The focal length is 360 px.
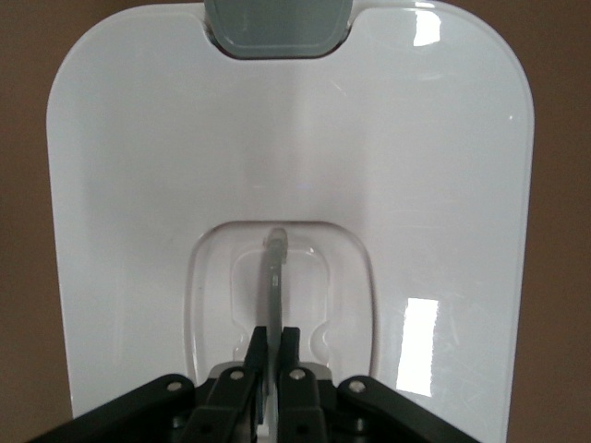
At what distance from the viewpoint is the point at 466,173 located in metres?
0.201

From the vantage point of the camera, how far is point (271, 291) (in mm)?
171

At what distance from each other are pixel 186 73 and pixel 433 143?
0.475 feet

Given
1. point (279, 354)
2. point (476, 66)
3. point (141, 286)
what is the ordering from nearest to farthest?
point (279, 354) → point (476, 66) → point (141, 286)

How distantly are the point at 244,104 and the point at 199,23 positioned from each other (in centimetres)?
4.9

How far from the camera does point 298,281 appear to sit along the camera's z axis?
0.215 meters

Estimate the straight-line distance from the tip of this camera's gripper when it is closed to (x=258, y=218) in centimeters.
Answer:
8.6

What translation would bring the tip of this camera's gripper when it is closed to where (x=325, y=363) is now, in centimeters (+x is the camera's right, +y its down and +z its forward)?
(2.7, 2.4, 5.9)

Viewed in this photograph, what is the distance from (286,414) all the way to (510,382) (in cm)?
19.6

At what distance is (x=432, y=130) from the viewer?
0.200 m

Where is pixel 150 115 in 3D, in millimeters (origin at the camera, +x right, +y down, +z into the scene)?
(-87, -64, 209)

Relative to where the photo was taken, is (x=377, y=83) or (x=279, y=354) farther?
(x=377, y=83)

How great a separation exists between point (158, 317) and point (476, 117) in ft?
0.731

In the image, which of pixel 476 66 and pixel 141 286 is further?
pixel 141 286

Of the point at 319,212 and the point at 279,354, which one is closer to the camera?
the point at 279,354

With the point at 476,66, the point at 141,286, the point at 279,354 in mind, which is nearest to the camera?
the point at 279,354

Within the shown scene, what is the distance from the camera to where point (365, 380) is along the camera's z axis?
112 mm

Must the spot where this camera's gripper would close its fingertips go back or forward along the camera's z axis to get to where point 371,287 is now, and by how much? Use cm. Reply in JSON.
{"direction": "forward", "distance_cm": 5.2}

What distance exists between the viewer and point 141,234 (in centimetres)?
22.3

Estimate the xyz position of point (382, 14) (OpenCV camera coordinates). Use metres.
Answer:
(0.044, -0.110, 0.185)

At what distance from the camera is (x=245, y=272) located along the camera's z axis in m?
0.218

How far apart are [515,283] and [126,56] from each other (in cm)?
26.3

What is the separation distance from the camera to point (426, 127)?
0.656ft

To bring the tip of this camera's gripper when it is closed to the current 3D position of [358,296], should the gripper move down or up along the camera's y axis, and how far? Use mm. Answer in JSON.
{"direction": "up", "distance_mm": 19}

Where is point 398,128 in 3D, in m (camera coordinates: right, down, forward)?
(0.057, -0.055, 0.202)

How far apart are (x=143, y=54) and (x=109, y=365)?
0.633ft

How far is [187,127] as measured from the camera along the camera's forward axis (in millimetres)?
209
